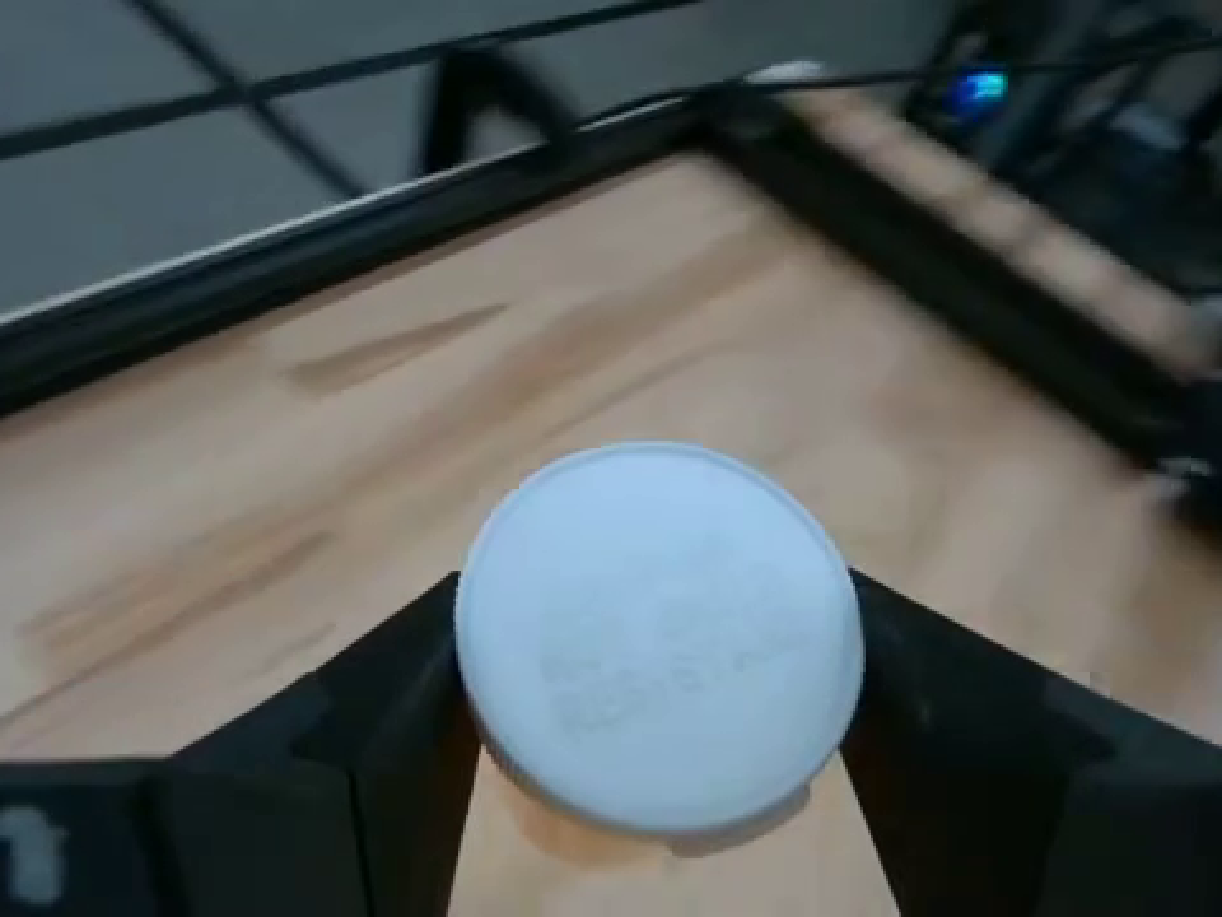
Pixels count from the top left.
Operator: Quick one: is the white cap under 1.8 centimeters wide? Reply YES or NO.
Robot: NO
